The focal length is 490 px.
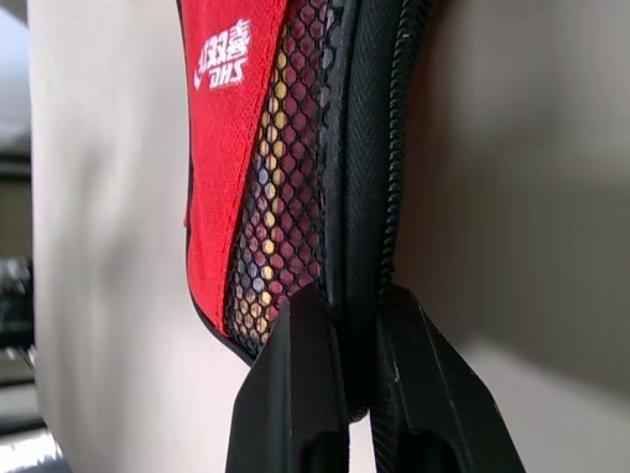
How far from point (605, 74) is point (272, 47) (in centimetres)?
6.6

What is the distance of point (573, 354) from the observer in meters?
0.093

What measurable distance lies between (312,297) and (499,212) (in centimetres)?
4.6

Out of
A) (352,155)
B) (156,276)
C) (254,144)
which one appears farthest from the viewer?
(156,276)

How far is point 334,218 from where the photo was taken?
0.081 m

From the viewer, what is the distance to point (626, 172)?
0.087 m

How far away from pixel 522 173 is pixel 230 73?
0.074 metres

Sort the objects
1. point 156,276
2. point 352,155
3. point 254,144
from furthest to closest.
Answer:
point 156,276 > point 254,144 > point 352,155

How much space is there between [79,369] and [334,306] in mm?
419

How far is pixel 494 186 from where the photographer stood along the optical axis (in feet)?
0.338

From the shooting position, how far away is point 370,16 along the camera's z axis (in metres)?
0.078

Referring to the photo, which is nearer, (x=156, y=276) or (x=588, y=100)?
(x=588, y=100)

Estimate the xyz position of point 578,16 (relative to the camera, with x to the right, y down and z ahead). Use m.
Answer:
(0.048, -0.040, 0.092)

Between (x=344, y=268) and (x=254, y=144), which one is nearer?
(x=344, y=268)

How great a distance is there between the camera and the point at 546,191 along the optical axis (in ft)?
0.314

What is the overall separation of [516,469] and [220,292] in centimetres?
8.5

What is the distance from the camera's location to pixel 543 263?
9.6 cm

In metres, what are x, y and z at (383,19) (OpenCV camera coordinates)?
(0.011, -0.034, 0.078)

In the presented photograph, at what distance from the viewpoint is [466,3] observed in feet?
0.352

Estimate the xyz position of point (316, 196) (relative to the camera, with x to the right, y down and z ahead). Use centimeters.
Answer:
(0.0, -0.8, 10.3)

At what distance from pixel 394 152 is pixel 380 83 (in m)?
0.011

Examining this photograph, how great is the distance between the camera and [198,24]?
0.484 ft

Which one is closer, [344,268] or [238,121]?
[344,268]
